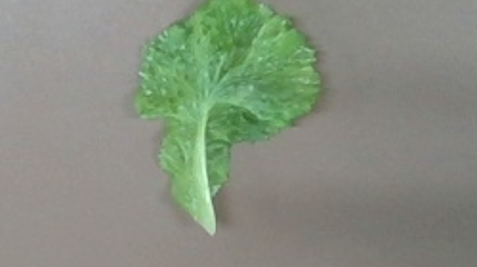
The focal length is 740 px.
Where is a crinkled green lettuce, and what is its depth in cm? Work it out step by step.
Location: (228, 75)
Opposite edges: (160, 164), (279, 13)
Span in pixels = √((279 − 160)² + (164 − 13)²) = 192 px
Real span ≈ 14.1 cm
Distance = focal length × real span ÷ span in pixels = 740 × 14.1 ÷ 192 = 54.3 cm
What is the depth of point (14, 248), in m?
0.590
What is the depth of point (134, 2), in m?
0.549
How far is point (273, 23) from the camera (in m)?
0.519
